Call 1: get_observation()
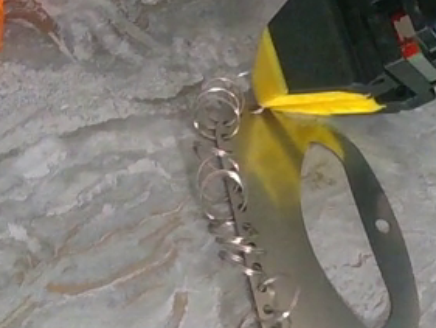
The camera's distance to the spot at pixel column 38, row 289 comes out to 245 millimetres.
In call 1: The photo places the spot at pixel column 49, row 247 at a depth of 256 millimetres.
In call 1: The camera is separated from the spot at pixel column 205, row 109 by 315 millimetres.
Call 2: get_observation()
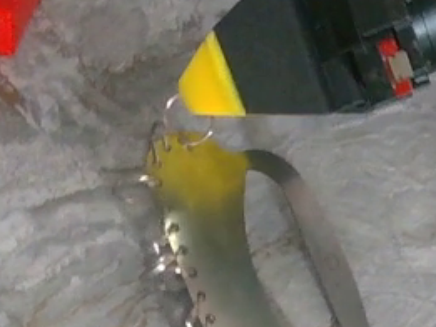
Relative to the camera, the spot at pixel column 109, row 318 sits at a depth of 282 millimetres.
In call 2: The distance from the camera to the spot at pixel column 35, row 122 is 345 millimetres.
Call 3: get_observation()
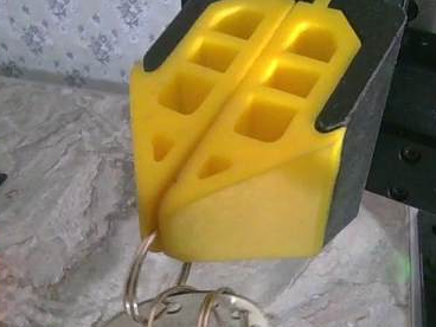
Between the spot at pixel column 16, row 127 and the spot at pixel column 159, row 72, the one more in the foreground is the spot at pixel column 159, row 72.
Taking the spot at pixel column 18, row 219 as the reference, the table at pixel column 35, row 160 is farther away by 84 millimetres.
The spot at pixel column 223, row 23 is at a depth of 114 millimetres.
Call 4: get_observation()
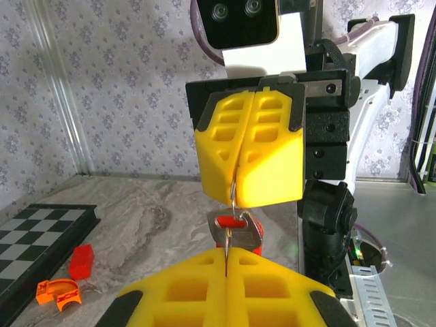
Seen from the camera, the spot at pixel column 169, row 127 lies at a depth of 828 millimetres.
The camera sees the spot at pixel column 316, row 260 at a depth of 462 millimetres.
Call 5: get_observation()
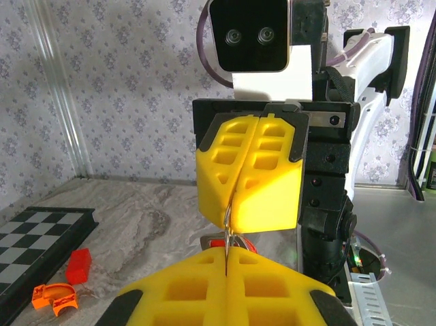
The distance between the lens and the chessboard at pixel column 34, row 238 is 536 millimetres.
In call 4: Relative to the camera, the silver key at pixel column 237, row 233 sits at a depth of 113 millimetres.
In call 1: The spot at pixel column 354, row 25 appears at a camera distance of 269 millimetres.
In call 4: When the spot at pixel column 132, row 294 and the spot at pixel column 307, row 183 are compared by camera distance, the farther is the spot at pixel column 307, row 183.
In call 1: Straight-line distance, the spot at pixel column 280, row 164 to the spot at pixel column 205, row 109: 47 millimetres.
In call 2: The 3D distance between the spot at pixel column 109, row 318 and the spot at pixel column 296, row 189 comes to 122 millimetres.
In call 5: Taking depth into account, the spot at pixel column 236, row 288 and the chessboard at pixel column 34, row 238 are 619 millimetres apart.
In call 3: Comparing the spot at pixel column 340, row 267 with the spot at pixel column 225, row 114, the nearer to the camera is the spot at pixel column 225, row 114.
